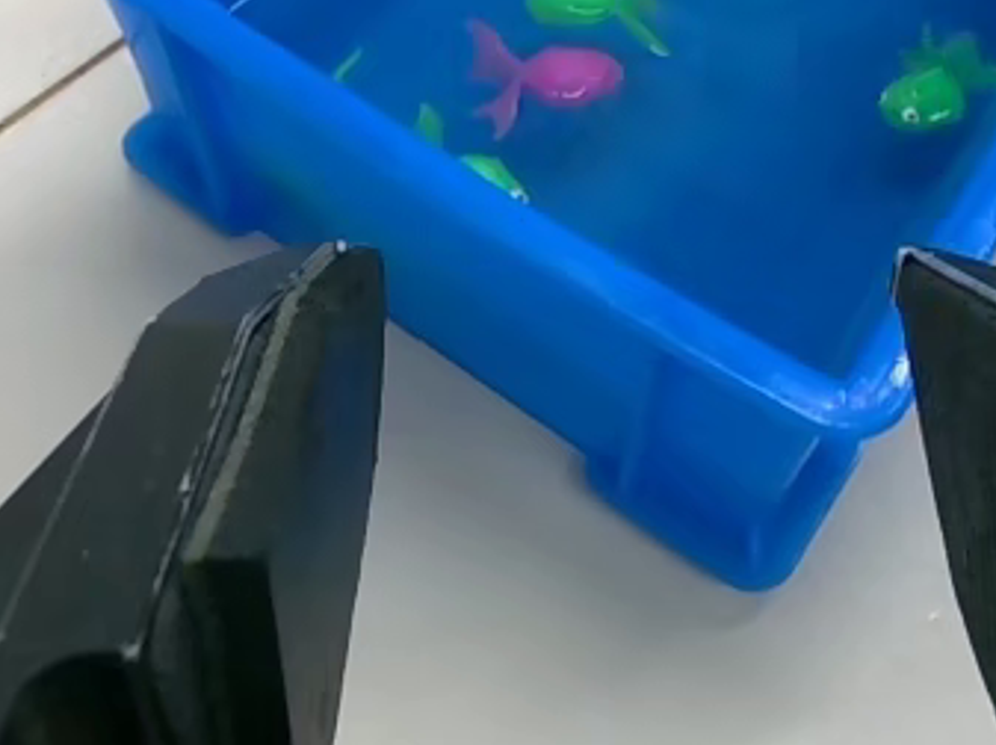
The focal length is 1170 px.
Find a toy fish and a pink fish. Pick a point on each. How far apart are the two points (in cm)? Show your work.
Toy fish: pixel (926, 99), depth ≈ 29.6 cm
Pink fish: pixel (565, 78), depth ≈ 29.2 cm
Offset in the image plane ≈ 9.1 cm
Depth offset = 29.6 − 29.2 = 0.4 cm
Straight-line distance = √(offset in the image plane² + depth offset²) = √(9.1² + 0.4²) = 9.1 cm
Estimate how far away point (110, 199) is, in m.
0.281
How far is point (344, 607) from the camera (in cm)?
7.7
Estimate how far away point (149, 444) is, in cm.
6.4
